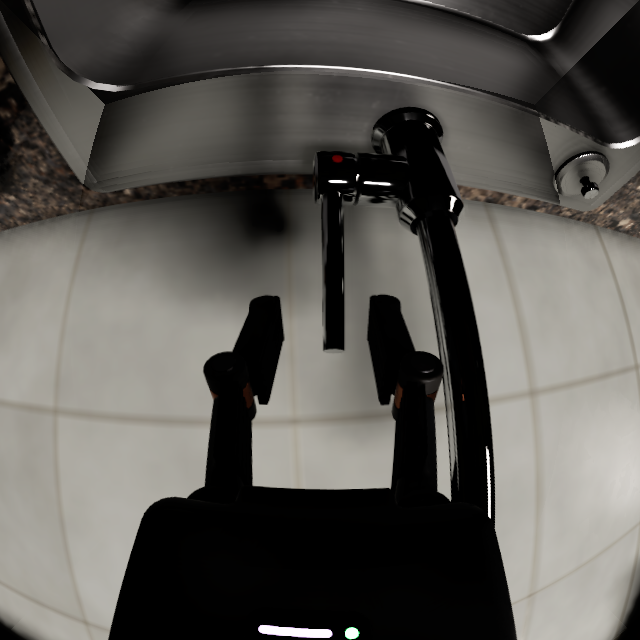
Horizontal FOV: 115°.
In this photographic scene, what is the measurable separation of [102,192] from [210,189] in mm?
102

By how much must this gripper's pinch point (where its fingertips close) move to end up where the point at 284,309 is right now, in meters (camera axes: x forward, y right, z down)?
(0.095, -0.028, -0.014)

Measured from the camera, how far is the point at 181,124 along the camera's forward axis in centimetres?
17.5

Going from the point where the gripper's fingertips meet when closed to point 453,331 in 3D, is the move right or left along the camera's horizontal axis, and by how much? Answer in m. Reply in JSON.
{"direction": "right", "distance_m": 0.063}

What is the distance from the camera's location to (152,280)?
230 millimetres

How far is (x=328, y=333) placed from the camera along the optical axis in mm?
145

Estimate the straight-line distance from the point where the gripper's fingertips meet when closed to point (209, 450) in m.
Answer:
0.070

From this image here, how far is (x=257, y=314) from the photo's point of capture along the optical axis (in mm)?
128

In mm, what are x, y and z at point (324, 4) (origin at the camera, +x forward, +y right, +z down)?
(177, 4, -270)

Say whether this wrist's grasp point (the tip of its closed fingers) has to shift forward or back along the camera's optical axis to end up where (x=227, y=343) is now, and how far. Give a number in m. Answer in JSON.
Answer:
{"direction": "forward", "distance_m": 0.084}

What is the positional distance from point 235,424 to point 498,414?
220 millimetres

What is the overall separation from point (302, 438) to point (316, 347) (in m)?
0.064

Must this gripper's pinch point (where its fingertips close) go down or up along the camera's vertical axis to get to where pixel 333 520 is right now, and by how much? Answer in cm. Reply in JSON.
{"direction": "down", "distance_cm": 2.9}

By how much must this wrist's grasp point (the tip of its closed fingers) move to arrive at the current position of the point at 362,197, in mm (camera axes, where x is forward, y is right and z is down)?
(38, 23, -78)

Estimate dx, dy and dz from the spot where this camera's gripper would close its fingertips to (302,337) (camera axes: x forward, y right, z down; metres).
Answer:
(0.090, -0.014, 0.006)

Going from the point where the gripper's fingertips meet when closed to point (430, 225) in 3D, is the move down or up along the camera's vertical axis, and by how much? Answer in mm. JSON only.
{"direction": "up", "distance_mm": 59}

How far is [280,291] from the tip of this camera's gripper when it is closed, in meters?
0.108

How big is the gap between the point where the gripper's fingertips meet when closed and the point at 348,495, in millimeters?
85

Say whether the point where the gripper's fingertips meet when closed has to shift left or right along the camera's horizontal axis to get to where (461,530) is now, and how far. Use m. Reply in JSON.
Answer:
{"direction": "right", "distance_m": 0.023}

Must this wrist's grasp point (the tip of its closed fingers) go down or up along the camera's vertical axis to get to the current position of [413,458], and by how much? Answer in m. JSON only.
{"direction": "down", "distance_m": 0.028}
